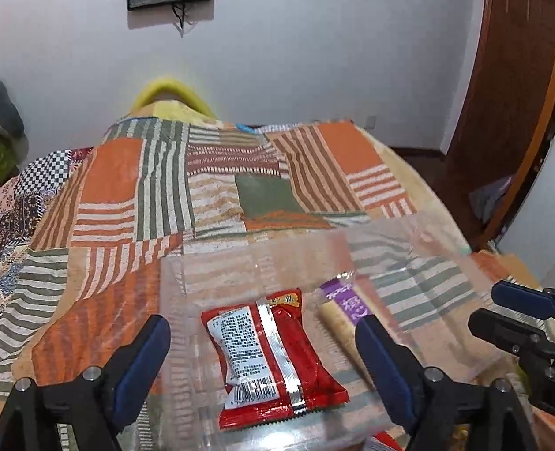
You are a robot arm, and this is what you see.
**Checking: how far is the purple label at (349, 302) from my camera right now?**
22.4cm.

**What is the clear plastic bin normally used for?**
Storing or holding items

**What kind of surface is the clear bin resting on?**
A patchwork-patterned cloth

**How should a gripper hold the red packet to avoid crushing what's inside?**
Gently, with a light grip

